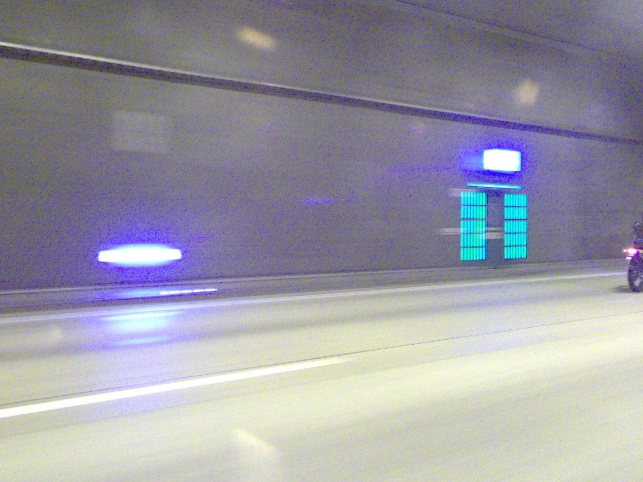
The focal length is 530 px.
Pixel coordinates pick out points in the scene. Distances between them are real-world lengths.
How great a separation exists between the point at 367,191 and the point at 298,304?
16.0ft

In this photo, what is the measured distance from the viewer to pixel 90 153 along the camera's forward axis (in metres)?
8.91

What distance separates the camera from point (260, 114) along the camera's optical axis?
10.9 m

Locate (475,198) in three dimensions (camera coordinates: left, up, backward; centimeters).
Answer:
(-415, 113, -1505)

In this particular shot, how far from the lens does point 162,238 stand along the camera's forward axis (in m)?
9.74

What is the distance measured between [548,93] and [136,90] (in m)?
12.8

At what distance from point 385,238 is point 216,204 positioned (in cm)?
453

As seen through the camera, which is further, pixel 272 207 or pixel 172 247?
pixel 272 207

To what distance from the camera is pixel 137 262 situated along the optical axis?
9477 millimetres

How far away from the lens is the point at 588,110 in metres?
18.3

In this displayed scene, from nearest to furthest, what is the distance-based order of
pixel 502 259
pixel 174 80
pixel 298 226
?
pixel 174 80 < pixel 298 226 < pixel 502 259

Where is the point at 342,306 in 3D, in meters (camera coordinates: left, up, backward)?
(-0.31, -0.98, -8.47)

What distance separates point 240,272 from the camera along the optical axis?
10742 millimetres

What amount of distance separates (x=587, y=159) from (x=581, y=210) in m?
1.66

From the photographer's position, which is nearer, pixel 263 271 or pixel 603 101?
pixel 263 271

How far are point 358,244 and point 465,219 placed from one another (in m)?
3.78

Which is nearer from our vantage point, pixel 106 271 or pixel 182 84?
pixel 106 271

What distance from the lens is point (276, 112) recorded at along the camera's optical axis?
11130 millimetres

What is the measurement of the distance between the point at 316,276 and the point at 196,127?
3.81 meters

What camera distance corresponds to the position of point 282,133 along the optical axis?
11.3 metres

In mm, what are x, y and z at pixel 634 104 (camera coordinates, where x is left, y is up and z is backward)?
(-11020, 4677, -19996)

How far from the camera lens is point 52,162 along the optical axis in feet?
28.0

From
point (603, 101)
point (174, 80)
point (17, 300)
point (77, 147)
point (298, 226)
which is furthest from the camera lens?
point (603, 101)
